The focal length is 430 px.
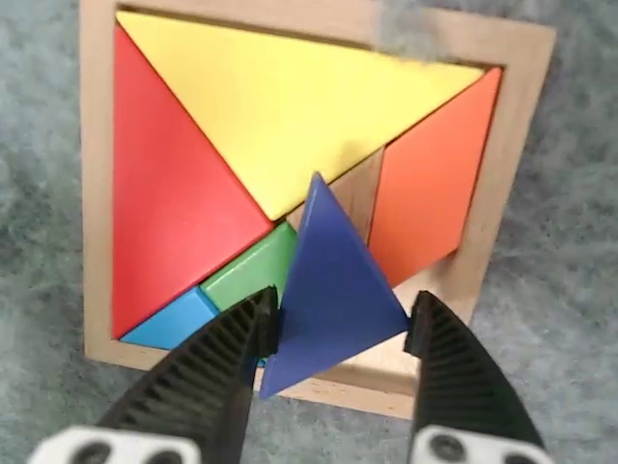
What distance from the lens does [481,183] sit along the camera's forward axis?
0.381ft

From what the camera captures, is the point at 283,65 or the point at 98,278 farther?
the point at 98,278

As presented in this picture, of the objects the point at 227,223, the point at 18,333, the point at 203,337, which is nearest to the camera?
the point at 203,337

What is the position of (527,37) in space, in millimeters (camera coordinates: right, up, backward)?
(50, 47, -105)

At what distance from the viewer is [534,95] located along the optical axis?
109mm

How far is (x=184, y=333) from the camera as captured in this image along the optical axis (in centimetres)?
13.8

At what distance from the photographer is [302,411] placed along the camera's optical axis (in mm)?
155

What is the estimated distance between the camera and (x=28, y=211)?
5.58 inches

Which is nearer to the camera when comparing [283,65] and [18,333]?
[283,65]

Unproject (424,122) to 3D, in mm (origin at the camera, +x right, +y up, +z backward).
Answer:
(27, 28, -112)

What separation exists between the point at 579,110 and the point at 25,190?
16.7 cm

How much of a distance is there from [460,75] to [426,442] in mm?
84

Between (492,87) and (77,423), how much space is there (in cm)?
18.3

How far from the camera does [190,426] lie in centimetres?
7.8

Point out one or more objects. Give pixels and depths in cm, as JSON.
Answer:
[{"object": "square wooden tray", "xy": [95, 193], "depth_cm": 12.8}, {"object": "dark blue triangle", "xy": [328, 280], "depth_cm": 11.0}, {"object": "big yellow triangle", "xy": [281, 116], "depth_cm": 11.6}, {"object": "small light blue triangle", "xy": [169, 324], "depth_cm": 13.8}, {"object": "big red triangle", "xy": [169, 214], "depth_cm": 12.7}]

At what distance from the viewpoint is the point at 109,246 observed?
133 millimetres

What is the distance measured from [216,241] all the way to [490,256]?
8.2 centimetres

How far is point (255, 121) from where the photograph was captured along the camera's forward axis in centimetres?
11.7
